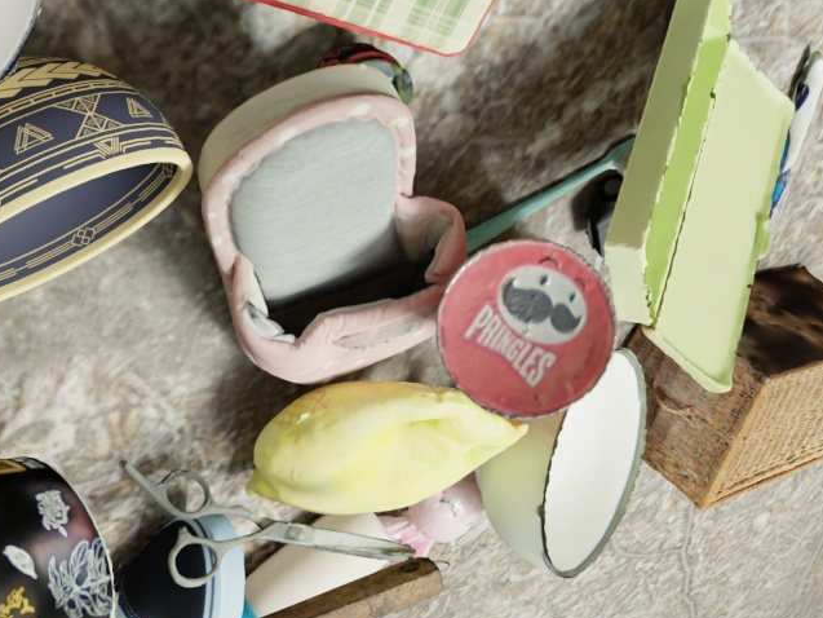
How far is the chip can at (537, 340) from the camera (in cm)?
58.9
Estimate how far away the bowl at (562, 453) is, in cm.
78.1
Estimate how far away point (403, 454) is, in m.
0.631
